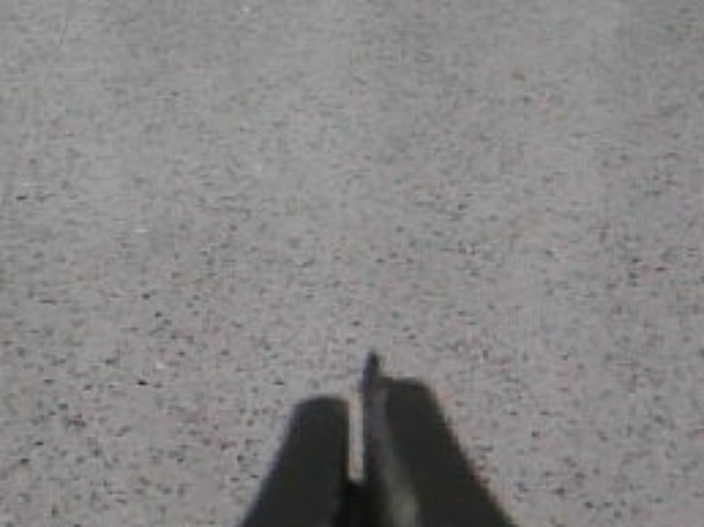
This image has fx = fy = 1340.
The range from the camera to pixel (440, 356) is 42.7 cm.
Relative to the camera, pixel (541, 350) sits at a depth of 43.2 cm.
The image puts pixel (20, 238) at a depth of 46.9 cm.
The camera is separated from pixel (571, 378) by 42.1 cm.
